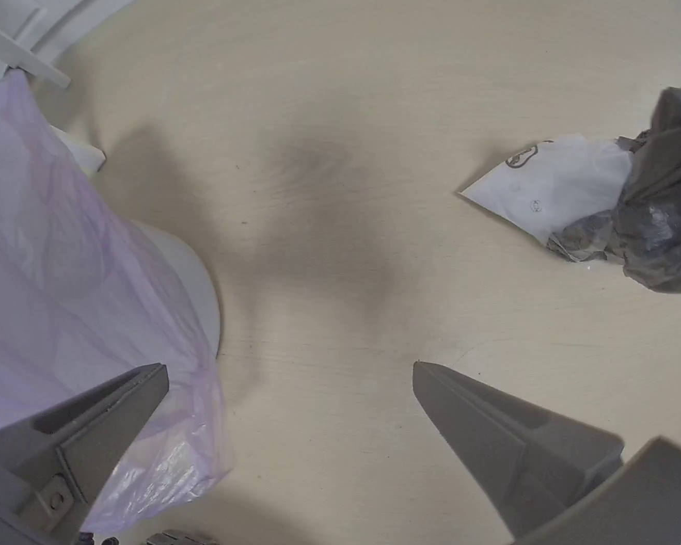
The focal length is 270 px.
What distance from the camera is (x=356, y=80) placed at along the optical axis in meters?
0.218

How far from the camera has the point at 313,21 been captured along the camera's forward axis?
22.9cm

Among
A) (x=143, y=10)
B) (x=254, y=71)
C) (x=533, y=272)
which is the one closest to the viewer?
(x=533, y=272)

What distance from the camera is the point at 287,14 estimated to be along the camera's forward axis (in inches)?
9.24

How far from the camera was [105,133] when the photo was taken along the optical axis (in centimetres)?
27.0

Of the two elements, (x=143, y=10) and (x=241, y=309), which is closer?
(x=241, y=309)

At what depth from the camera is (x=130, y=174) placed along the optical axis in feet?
0.832

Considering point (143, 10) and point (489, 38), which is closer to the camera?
point (489, 38)

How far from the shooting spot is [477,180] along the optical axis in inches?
7.41

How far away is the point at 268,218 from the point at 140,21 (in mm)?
550

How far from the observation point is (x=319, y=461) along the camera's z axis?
20.7 cm

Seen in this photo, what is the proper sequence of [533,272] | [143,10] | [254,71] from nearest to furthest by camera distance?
[533,272], [254,71], [143,10]

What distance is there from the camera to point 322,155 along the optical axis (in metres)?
0.219

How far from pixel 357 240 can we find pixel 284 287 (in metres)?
0.070

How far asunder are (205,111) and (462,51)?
0.929ft

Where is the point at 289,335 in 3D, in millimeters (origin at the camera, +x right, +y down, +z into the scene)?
(-40, 52, 216)

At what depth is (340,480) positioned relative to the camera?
0.203 meters

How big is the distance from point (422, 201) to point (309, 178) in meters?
0.096

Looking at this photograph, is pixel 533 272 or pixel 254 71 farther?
pixel 254 71

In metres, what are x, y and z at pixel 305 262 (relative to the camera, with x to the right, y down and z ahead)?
(-0.028, -0.007, 0.217)

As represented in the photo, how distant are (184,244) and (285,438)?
0.647 ft

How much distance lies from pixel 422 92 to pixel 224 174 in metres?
0.202

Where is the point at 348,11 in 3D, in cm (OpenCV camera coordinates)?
(2.5, -29.3, 22.3)
